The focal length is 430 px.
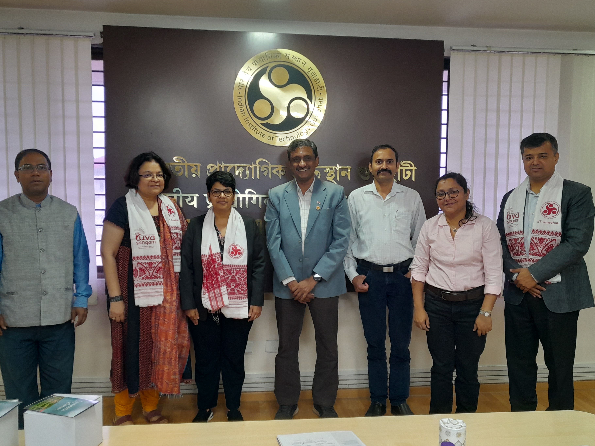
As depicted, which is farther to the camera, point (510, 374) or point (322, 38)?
point (322, 38)

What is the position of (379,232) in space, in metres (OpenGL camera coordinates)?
(0.55, -0.07, -2.89)

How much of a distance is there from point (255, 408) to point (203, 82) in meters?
2.34

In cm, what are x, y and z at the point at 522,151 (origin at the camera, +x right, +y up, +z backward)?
(131, 42, -252)

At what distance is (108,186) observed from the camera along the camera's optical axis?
296cm

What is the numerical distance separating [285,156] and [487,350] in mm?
2251

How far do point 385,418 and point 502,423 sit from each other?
1.27 feet

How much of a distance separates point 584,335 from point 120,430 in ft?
12.1

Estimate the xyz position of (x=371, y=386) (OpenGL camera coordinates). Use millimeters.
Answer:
(511, -1129, -2944)

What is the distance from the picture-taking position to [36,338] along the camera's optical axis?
91.0 inches

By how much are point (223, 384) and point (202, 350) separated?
279mm

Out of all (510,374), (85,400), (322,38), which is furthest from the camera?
(322,38)

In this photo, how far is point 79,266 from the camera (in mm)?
2425

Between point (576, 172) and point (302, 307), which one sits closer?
point (302, 307)

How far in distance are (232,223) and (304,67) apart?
50.6 inches

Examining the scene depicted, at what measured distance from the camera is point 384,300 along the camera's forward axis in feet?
9.54

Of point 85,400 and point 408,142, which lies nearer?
point 85,400

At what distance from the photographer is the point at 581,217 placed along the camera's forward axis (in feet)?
7.81

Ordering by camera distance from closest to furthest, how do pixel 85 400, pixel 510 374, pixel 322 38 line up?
pixel 85 400
pixel 510 374
pixel 322 38

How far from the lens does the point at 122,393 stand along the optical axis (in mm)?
2689

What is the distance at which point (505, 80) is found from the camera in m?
3.32

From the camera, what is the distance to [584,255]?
2.66 meters

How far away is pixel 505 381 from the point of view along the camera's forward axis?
11.4 ft
